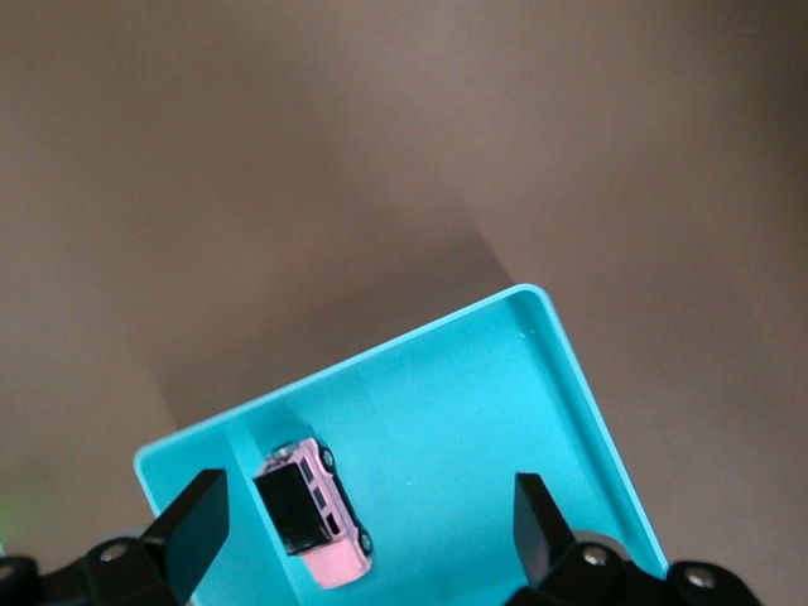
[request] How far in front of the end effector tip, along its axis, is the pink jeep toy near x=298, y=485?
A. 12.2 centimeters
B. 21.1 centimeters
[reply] B.
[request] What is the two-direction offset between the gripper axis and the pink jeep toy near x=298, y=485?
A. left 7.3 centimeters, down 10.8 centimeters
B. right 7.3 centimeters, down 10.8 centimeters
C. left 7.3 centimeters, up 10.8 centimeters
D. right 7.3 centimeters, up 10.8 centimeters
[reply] A.
